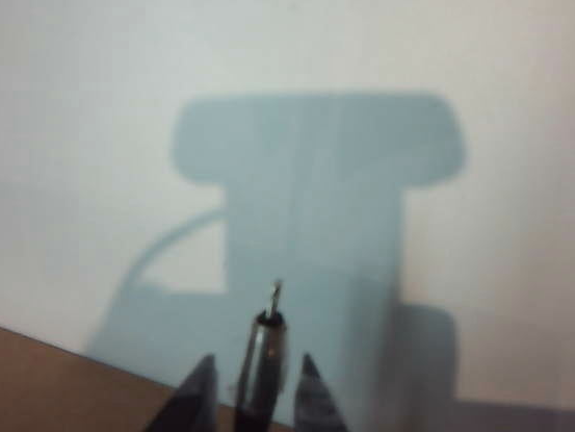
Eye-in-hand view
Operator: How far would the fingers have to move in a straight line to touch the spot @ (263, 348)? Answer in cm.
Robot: about 0.7 centimetres
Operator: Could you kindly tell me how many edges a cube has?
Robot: A cube has twelve edges.
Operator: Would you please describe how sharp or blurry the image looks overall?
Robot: The image is rather soft and blurry overall.
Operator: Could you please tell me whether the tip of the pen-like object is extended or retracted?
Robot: The tip is extended.
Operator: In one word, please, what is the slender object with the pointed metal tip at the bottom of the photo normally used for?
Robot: Writing
